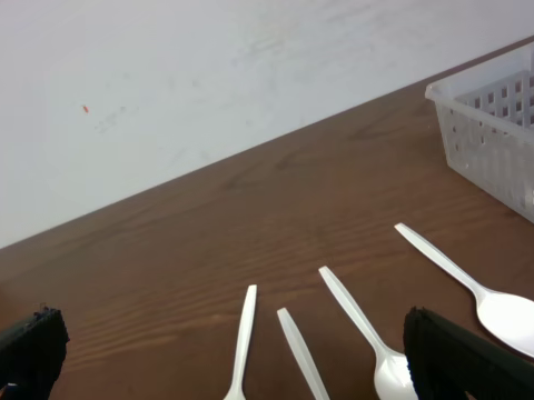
1. Measure the sideways offset of the spoon at (523, 323) from the jaws.
A) 18.0 cm right B) 18.0 cm left
A
2. What is the distance that the fingertips are from the white plastic utensil at (298, 346)?
A) 40.0 cm B) 20.1 cm
B
3. sideways and vertical correction to aim the gripper at the white perforated basket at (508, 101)?
A) 27.4 cm left, then 0.5 cm up B) 27.4 cm right, then 0.5 cm up
B
4. Compute the distance along the gripper's forward axis from the finger tips to the spoon at (523, 323).
A) 9.3 cm B) 5.0 cm C) 17.4 cm
A
5. How much more forward travel do the fingers need to be level with the white perforated basket?
A) 55.4 cm B) 106.4 cm C) 28.9 cm
C
